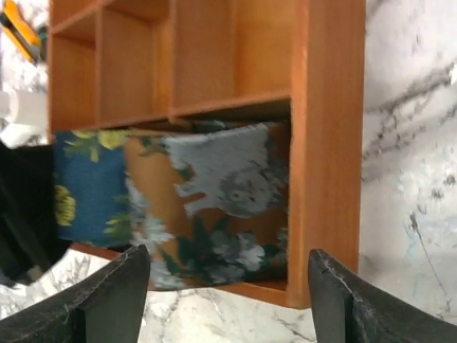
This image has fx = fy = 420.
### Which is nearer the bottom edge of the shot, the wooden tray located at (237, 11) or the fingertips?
the fingertips

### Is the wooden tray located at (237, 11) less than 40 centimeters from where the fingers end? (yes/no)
yes

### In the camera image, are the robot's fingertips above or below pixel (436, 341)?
above

